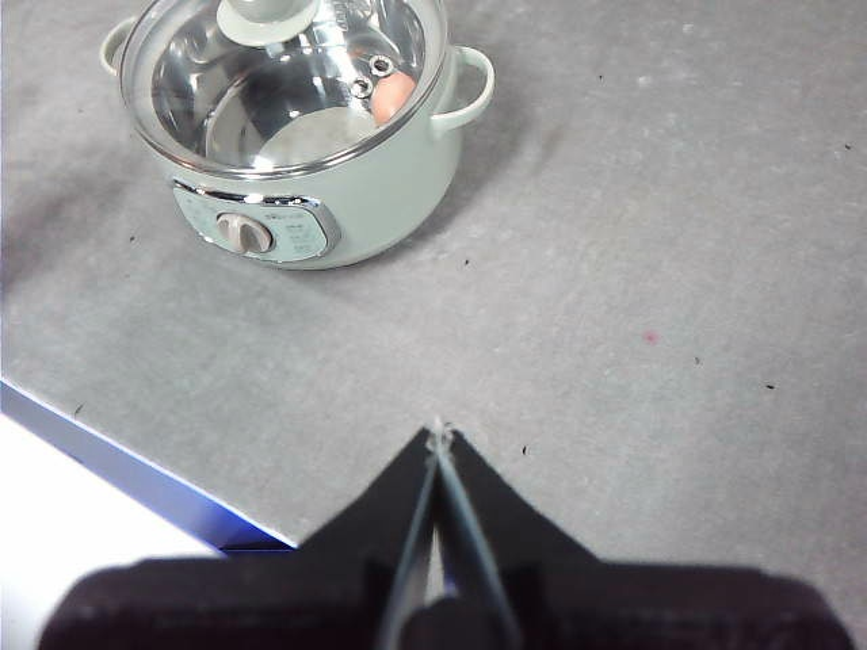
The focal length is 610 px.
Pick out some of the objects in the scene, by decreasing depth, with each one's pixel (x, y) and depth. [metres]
light green electric pot: [287, 133]; 0.550 m
glass pot lid: [321, 96]; 0.548 m
brown egg: [392, 92]; 0.496 m

